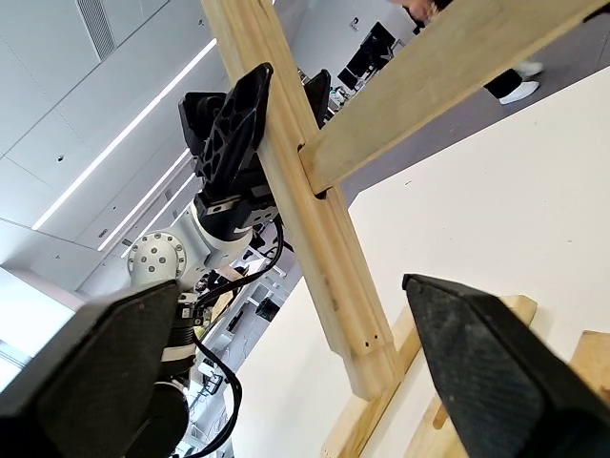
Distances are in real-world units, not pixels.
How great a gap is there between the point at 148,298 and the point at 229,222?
0.531ft

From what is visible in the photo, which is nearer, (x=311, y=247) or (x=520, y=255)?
(x=311, y=247)

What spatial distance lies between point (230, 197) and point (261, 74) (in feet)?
0.27

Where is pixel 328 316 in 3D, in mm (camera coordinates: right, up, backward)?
(16, -34, -163)

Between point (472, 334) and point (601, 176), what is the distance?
330 millimetres

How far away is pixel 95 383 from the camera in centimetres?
6.4

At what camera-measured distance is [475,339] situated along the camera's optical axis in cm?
6.4

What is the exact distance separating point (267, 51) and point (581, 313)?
285 mm

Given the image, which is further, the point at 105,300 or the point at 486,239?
the point at 486,239

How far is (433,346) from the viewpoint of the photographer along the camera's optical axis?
8.1 centimetres

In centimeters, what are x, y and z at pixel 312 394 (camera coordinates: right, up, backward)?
(2.0, -21.8, -45.7)

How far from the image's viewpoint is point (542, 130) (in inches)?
14.87

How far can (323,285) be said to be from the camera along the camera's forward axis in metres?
0.16

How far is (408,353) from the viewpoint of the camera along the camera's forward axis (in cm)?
31.6

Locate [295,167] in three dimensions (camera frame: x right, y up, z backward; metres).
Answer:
(-0.002, 0.048, -0.157)

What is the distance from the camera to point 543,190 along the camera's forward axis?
318 millimetres

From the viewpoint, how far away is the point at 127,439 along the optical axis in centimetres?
7.0

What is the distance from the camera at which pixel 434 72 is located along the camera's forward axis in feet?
0.33

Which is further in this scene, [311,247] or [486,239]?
[486,239]

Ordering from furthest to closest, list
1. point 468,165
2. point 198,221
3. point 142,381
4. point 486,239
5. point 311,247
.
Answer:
point 468,165 > point 486,239 > point 198,221 > point 311,247 > point 142,381

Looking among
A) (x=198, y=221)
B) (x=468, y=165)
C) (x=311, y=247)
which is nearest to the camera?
(x=311, y=247)

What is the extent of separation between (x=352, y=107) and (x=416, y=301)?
0.09 metres

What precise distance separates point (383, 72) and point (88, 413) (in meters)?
0.14
